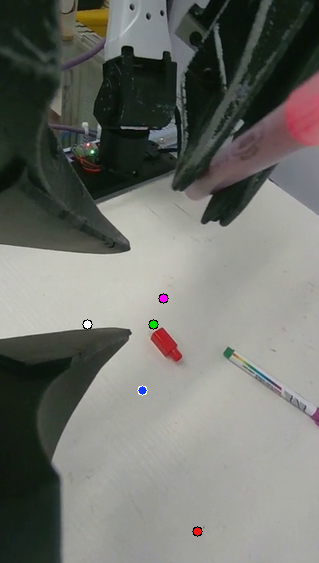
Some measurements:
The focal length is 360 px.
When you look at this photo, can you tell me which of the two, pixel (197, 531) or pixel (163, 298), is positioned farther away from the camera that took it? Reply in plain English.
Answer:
Pixel (163, 298), it's more distant.
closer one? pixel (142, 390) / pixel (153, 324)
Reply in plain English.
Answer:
Pretty sure it's pixel (142, 390).
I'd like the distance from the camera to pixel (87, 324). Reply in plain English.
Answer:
Around 0.336 m.
